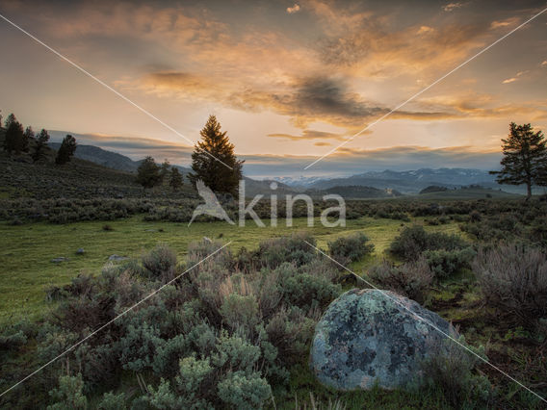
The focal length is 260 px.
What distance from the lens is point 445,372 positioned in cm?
291

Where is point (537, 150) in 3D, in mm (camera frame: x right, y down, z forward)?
(44672, -9178, 44495)

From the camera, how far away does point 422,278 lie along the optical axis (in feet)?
18.4

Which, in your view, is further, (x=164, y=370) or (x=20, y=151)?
(x=20, y=151)

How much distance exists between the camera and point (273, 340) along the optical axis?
12.3ft

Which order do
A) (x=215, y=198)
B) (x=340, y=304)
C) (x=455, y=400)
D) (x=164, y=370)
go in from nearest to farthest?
(x=455, y=400) → (x=164, y=370) → (x=340, y=304) → (x=215, y=198)

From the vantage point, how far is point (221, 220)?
1949 cm

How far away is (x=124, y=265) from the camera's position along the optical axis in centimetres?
699

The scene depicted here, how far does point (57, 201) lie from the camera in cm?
2045

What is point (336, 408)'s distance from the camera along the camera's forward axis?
2.31m

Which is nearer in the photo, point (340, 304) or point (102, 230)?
point (340, 304)

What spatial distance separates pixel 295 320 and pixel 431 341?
1905mm

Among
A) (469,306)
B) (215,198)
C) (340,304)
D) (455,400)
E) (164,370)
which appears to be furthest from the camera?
(215,198)

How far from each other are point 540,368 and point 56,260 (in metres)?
11.9

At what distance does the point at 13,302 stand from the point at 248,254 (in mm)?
5946

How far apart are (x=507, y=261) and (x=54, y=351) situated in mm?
8211

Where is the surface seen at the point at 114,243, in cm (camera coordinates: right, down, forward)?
(-724, 173, 1154)

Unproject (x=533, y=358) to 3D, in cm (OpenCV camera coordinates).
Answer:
(345, 204, 348)

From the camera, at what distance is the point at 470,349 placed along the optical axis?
124 inches

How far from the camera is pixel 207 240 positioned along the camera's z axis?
9670mm

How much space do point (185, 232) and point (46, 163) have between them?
274 feet

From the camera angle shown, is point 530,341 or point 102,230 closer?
point 530,341

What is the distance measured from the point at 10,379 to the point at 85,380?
1115 millimetres
